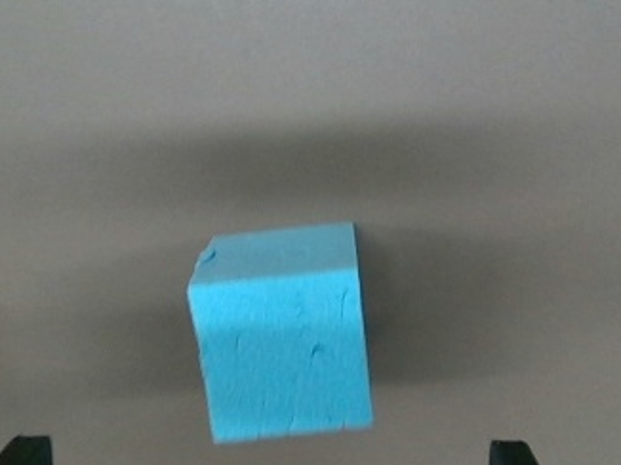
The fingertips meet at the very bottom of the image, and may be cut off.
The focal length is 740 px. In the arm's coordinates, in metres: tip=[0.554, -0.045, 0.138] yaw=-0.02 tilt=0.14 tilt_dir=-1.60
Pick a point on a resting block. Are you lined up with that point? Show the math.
Resting block: pixel (273, 294)
Where the gripper would land: (289, 302)
Gap right in the picture: about -0.005 m
Gap up in the picture: about 0.003 m
Picture right, in the arm's axes = (cos(yaw), sin(yaw)) = (cos(-0.02), sin(-0.02)) = (1.000, -0.020)
Picture up, in the arm's axes = (-sin(yaw), cos(yaw)) = (0.020, 1.000)
Move = gap right * picture right + gap up * picture up = -0.005 * (1.000, -0.020) + 0.003 * (0.020, 1.000) = (-0.005, 0.003) m
Target = tip + move = (0.554, -0.045) + (-0.005, 0.003) = (0.549, -0.042) m
Distance to move = sqrt((-0.005)^2 + 0.003^2) = 0.006 m
Lined up (within 0.02 m)? 0.006 < 0.02, so yes
